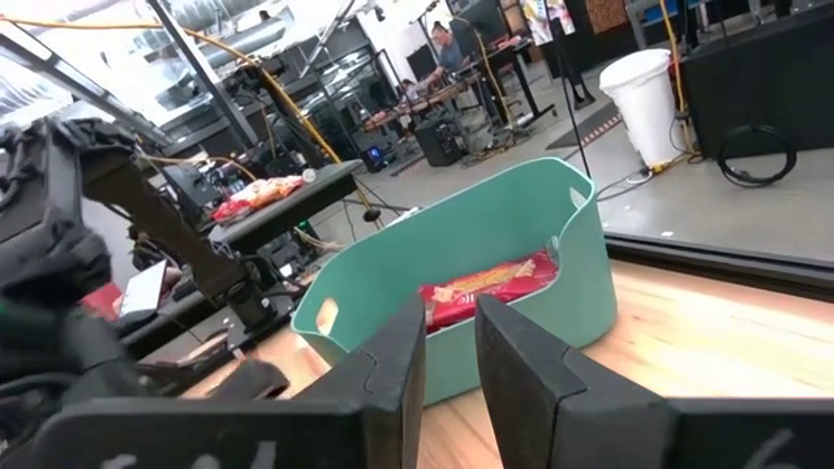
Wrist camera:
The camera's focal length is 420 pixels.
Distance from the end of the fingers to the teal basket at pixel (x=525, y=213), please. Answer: 0.373 m
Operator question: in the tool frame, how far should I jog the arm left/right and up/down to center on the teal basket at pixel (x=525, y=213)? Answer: 0.110 m right, 0.084 m down
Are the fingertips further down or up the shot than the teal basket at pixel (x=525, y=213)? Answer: down
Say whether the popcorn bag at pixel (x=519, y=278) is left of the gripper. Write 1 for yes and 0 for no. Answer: 0
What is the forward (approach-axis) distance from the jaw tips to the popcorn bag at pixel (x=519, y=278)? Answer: 0.289 m
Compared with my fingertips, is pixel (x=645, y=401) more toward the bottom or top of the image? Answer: bottom
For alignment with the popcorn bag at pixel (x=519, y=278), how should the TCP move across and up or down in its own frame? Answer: 0.095 m right, 0.135 m down
